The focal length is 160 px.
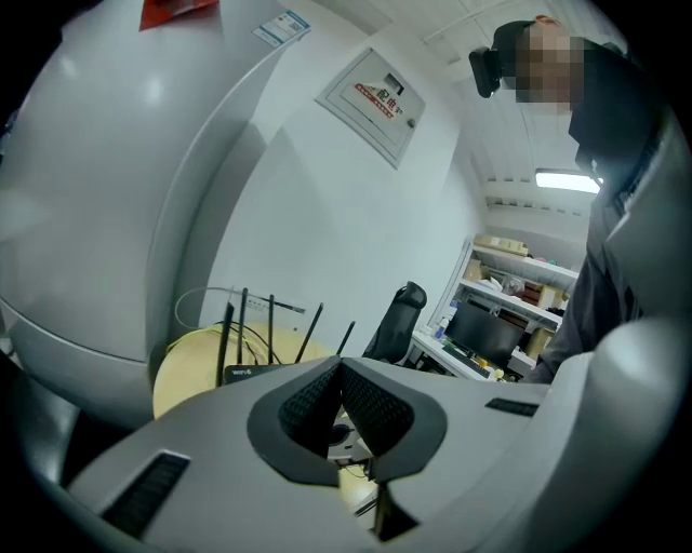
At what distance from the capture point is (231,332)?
0.441m

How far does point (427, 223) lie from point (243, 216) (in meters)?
0.977

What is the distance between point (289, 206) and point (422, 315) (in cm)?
166.4

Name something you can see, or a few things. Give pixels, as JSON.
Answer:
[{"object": "router", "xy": [252, 373]}]

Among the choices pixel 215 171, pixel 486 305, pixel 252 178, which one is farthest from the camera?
pixel 486 305

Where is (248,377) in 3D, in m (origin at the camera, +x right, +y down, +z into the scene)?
(-0.206, 0.230, 0.286)

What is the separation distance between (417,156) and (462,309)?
1407mm

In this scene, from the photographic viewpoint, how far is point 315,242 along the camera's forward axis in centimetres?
64.4

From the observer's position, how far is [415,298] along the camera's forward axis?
1189 mm

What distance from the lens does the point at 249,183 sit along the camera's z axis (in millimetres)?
470

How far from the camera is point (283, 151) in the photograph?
0.486m

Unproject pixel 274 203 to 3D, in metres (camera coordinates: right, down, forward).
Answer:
(-0.246, -0.243, 0.531)

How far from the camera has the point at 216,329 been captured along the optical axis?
0.394 meters

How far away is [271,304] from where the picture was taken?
33.2 centimetres

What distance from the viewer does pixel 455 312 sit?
140.7cm

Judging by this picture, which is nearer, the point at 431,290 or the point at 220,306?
the point at 220,306

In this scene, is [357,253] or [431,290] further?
[431,290]

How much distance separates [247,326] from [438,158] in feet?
4.493
